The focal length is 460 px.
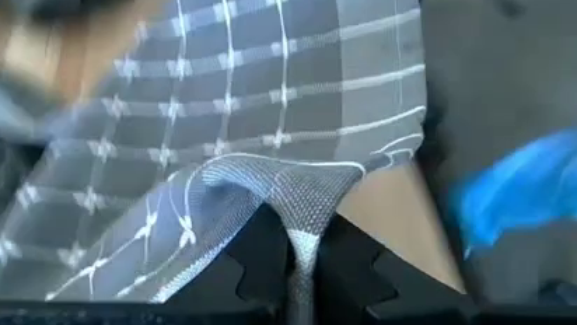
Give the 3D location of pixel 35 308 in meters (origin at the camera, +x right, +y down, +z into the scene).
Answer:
(-0.019, 0.011, 0.034)

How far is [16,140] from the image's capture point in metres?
0.38

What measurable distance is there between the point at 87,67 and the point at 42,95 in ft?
0.24

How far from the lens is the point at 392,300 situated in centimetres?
6.1

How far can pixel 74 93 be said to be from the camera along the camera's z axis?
0.46 m

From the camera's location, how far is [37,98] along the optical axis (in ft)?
1.38

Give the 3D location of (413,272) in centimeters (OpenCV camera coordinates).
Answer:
(1.8, 1.6, 7.0)

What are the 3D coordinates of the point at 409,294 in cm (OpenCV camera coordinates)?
(1.6, 1.7, 6.3)

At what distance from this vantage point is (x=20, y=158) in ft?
1.23

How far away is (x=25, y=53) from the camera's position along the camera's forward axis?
1.587ft

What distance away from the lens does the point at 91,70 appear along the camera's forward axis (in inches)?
18.99

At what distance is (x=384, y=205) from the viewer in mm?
432

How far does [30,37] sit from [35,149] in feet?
0.66

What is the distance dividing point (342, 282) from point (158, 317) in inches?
1.51

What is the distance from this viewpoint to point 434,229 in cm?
42.6

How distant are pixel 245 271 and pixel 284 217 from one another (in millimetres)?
24
